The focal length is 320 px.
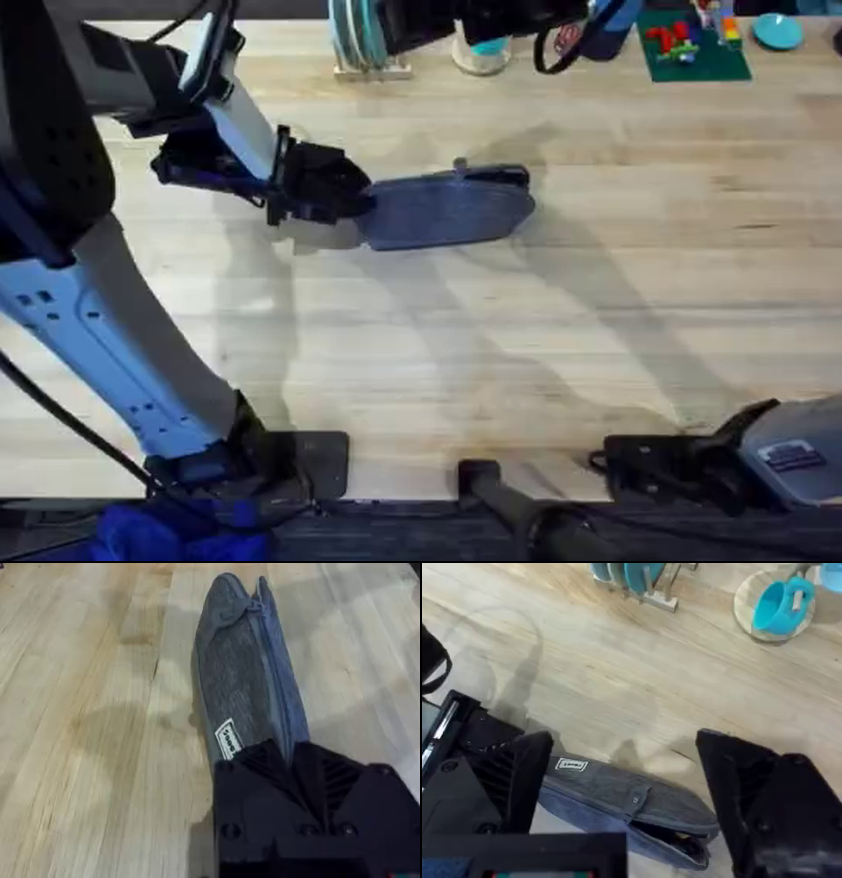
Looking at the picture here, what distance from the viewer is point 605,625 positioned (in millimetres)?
455

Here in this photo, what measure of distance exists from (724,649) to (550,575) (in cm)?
27.9

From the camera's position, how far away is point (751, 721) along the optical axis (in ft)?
1.361

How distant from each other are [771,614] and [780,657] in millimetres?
64

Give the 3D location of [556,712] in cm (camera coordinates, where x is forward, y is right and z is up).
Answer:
(44.6, -10.6, 1.2)

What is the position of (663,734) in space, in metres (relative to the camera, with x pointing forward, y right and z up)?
(0.425, 0.042, -0.018)

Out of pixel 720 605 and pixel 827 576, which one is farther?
pixel 720 605

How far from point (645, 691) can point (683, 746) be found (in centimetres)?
8.9

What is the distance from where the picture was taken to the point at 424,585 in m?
0.499

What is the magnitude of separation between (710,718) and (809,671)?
138mm

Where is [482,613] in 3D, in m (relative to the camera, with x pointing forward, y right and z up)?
(0.481, -0.229, 0.164)

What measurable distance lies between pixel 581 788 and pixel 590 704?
0.137 metres

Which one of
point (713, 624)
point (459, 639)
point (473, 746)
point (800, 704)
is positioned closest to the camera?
point (473, 746)

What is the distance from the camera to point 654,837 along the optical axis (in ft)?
1.105

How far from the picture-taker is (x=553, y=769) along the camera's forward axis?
38.6 centimetres

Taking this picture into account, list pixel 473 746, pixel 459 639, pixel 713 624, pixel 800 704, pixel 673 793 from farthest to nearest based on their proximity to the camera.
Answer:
pixel 459 639, pixel 713 624, pixel 800 704, pixel 673 793, pixel 473 746

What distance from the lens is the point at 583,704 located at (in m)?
0.443

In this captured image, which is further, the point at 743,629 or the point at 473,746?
the point at 743,629

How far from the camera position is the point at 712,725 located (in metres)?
0.419

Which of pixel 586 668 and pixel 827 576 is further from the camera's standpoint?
pixel 586 668

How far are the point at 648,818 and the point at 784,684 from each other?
24.8 centimetres

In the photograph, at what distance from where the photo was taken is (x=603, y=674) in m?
0.446

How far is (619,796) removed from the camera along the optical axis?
1.120ft
